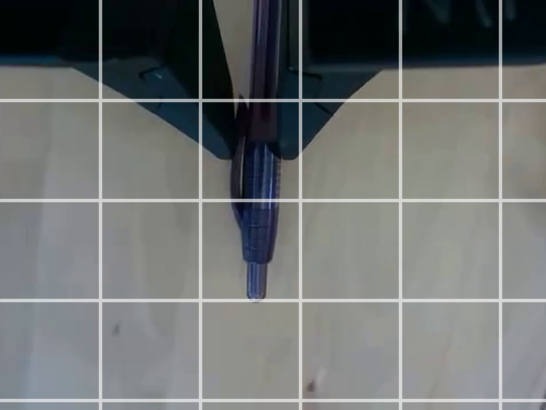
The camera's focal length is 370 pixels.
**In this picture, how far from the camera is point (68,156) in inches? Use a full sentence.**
From where the picture was taken, point (68,156) is about 4.9 inches away.

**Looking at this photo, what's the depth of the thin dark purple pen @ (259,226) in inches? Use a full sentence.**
As far as I can tell, the thin dark purple pen @ (259,226) is 4.3 inches from the camera.

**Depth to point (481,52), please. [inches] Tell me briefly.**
The depth of point (481,52) is 1.4 inches.

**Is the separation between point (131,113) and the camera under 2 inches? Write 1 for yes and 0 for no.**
0

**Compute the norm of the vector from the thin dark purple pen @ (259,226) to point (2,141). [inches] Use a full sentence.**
A string stretched from the thin dark purple pen @ (259,226) to point (2,141) would measure 3.6 inches.

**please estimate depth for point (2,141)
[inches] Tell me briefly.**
The depth of point (2,141) is 4.9 inches.

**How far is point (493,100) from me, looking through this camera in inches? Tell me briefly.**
Along the camera's viewing axis, point (493,100) is 4.7 inches out.

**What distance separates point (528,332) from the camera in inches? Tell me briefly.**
Point (528,332) is at a depth of 5.2 inches.

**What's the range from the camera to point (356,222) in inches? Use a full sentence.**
The estimated depth of point (356,222) from the camera is 5.0 inches.

